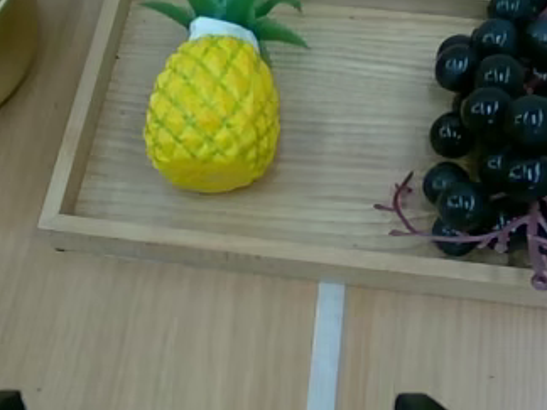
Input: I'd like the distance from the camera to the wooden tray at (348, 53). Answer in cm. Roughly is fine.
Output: I'd say 34 cm.
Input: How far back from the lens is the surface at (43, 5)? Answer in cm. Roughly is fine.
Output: Around 38 cm.
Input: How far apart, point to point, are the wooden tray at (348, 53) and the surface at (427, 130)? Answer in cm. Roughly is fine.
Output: 6 cm or so.
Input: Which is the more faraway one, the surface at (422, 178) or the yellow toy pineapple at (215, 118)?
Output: The surface at (422, 178), I'd say.
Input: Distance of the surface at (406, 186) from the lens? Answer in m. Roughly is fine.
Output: Around 0.31 m.
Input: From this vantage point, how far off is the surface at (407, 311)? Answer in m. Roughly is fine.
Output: Close to 0.30 m.
